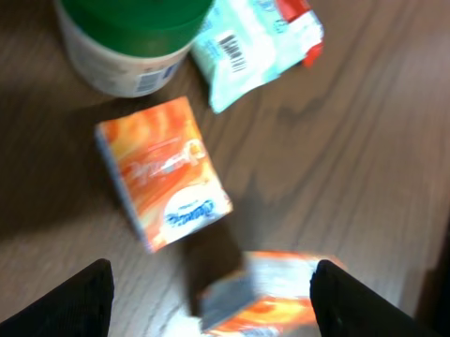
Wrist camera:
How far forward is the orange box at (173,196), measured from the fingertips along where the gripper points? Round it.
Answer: Approx. 7 cm.
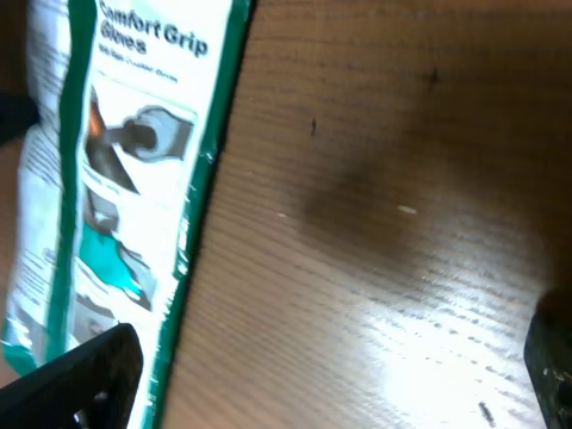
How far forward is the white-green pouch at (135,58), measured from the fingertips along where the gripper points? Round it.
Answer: Approx. 10 cm.
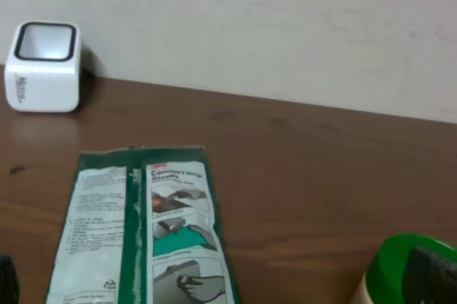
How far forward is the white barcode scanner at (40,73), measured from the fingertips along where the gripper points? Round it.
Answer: Approx. 39 cm.
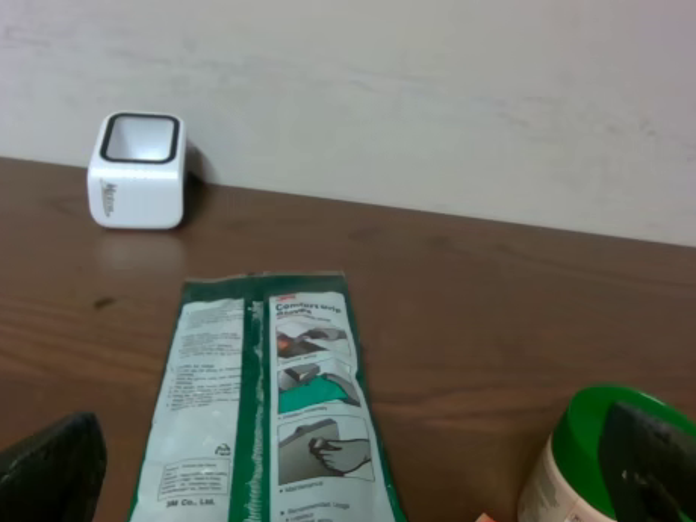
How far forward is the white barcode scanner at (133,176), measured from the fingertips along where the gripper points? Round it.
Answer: Approx. 39 cm.
